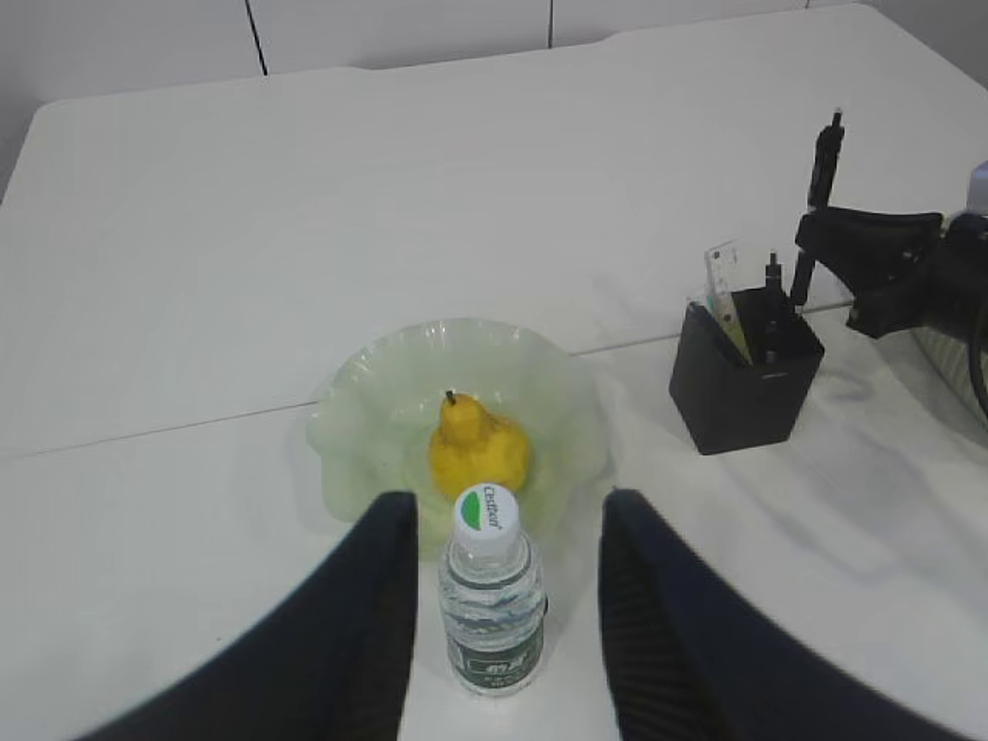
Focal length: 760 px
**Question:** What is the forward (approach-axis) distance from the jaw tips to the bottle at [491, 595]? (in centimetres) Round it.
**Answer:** 21 cm

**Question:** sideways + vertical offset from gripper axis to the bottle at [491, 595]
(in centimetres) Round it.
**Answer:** left by 1 cm and down by 18 cm

